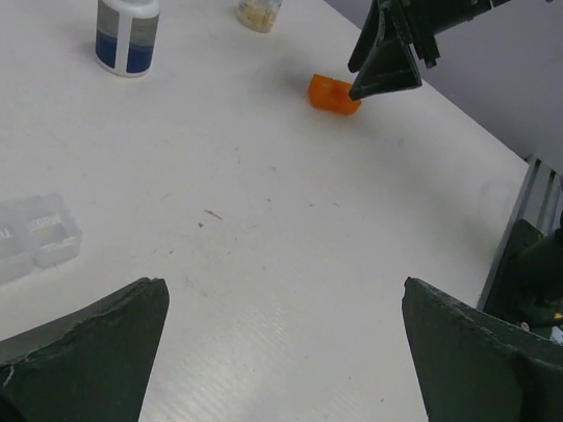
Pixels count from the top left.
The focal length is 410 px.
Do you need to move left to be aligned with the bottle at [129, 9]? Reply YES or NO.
YES.
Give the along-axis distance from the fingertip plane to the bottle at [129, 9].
Around 0.276 m.
